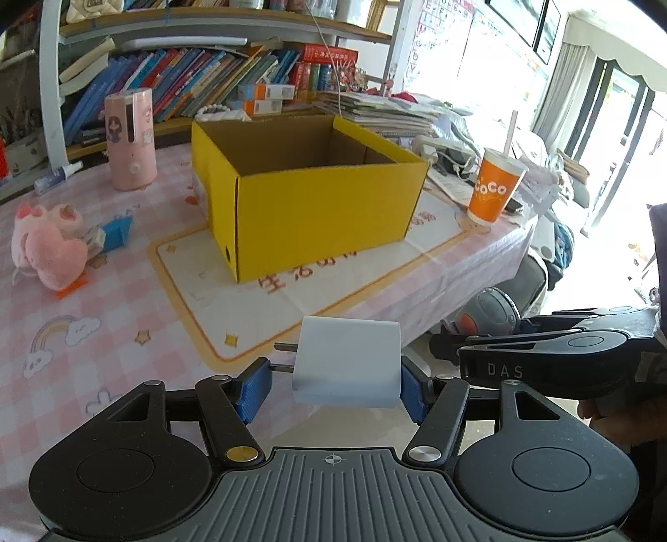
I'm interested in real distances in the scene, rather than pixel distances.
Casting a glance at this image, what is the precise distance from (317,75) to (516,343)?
39.13 inches

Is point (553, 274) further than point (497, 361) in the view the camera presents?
Yes

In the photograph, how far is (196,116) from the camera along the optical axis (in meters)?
0.566

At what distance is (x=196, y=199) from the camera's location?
422 mm

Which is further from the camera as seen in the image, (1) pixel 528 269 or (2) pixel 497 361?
(1) pixel 528 269

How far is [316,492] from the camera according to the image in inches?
1.93

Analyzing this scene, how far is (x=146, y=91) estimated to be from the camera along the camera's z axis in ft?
1.115

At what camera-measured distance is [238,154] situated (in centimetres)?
42.0

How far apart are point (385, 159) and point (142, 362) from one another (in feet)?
1.251

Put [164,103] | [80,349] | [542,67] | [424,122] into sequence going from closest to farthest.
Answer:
1. [80,349]
2. [164,103]
3. [424,122]
4. [542,67]

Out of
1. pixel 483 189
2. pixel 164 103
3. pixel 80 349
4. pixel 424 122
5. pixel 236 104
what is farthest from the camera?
pixel 424 122

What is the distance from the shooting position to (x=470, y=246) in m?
0.458

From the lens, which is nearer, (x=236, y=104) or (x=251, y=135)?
(x=251, y=135)

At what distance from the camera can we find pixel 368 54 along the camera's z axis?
98.8cm

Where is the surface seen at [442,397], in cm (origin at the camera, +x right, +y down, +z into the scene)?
(3.2, 3.3, 8.5)

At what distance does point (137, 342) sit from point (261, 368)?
18.6cm

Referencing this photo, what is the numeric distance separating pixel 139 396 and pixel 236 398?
0.107 feet

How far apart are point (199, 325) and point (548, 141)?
3989 mm

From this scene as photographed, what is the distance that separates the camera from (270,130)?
0.420 m

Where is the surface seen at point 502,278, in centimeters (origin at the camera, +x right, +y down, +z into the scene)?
(42.3, -2.3, 70.7)

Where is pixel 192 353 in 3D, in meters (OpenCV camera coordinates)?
(-0.122, 0.056, 0.242)

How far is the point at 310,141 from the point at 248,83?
0.406 meters

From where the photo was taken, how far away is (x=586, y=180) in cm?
243.9
